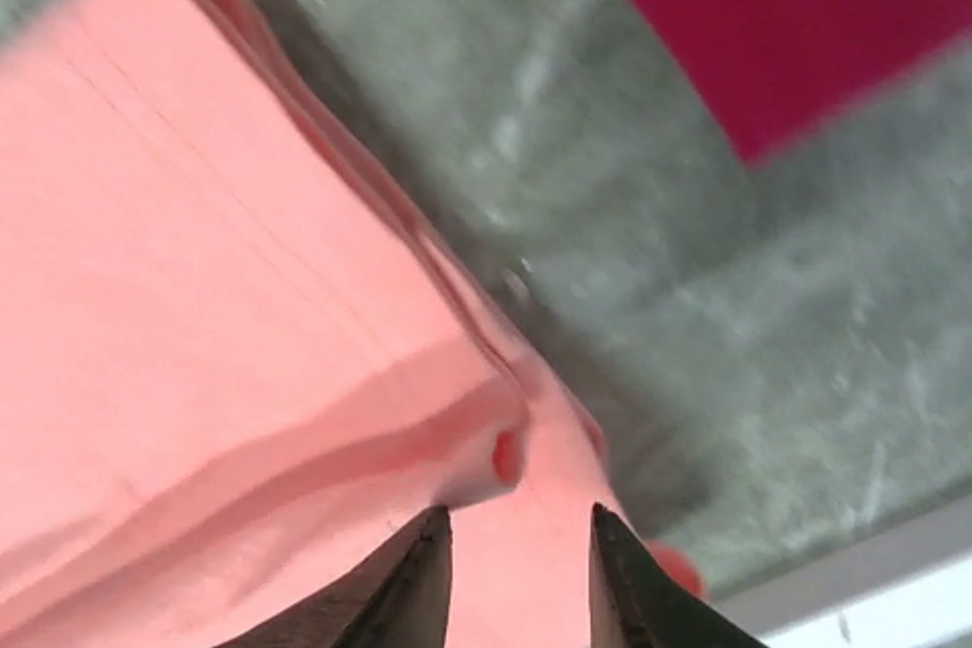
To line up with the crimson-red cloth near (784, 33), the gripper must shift right.
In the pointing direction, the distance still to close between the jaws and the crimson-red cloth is 1.7 centimeters.
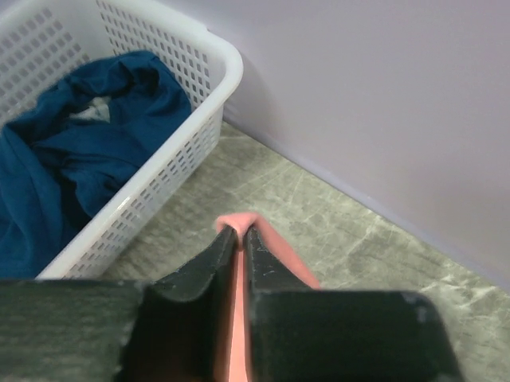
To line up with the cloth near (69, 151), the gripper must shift left.
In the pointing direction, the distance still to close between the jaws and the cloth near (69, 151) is 11.1 centimeters.
